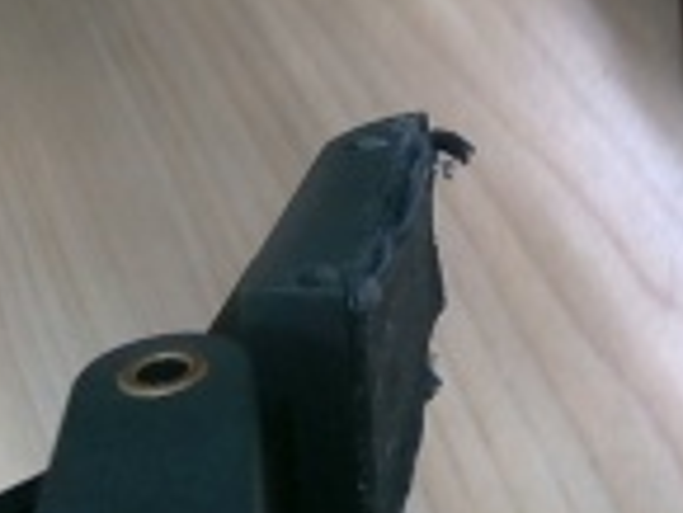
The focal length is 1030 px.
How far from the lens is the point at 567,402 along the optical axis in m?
0.191

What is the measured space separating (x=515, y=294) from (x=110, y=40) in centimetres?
12.7

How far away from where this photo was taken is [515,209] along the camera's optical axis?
21.0 centimetres

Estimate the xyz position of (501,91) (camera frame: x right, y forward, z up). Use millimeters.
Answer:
(35, 223, 36)

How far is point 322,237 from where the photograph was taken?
0.261ft

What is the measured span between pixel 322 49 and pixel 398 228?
0.168m

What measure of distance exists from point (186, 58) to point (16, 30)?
0.168 feet

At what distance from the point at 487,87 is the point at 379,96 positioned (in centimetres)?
2.5

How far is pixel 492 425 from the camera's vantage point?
7.66 inches

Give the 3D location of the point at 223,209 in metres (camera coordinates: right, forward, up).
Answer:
(-0.024, 0.235, 0.011)

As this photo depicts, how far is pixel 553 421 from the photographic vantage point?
0.191 m

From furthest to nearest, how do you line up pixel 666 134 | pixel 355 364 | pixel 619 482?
1. pixel 666 134
2. pixel 619 482
3. pixel 355 364

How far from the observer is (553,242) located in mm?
204

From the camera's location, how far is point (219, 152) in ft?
0.794

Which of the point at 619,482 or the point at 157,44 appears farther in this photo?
the point at 157,44

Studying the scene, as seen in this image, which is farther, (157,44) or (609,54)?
(157,44)

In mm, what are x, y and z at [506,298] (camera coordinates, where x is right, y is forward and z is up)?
(33, 203, -8)

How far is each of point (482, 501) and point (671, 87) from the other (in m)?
0.093

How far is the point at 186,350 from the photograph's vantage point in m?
0.074

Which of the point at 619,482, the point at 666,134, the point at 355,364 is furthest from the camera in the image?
the point at 666,134

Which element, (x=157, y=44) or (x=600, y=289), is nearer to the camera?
(x=600, y=289)

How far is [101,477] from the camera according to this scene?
6.4cm

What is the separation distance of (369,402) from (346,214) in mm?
16
